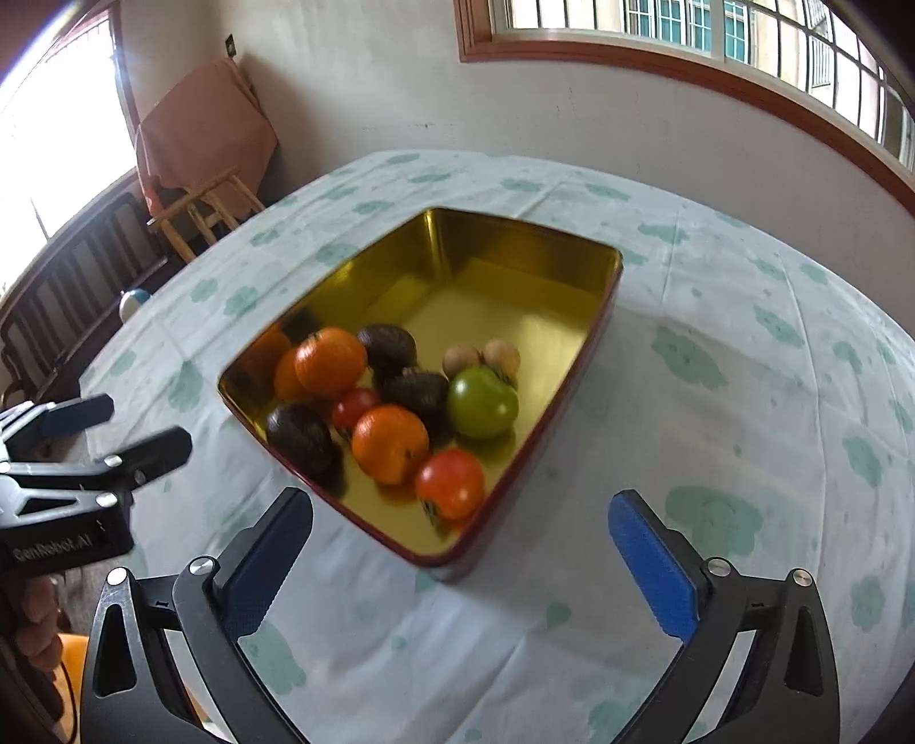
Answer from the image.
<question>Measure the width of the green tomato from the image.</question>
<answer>3.7 cm</answer>
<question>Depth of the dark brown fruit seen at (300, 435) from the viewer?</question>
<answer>16.7 cm</answer>
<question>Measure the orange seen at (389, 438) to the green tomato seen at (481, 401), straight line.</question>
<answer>5.0 cm</answer>
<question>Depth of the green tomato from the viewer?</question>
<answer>17.8 cm</answer>
